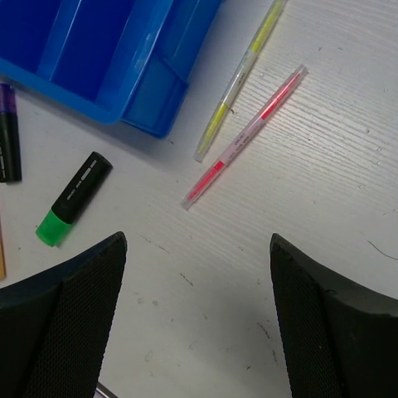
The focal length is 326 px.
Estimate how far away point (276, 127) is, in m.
0.27
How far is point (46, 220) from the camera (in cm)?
32.2
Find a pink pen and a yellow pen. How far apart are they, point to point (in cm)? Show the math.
Pink pen: pixel (245, 137), depth ≈ 26.8 cm
Yellow pen: pixel (240, 79), depth ≈ 27.1 cm
Difference across the image ≈ 5.0 cm
Depth difference = 27.1 − 26.8 = 0.3 cm
Total distance = √(difference across the image² + depth difference²) = √(5.0² + 0.3²) = 5.0 cm
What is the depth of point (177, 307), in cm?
29.8
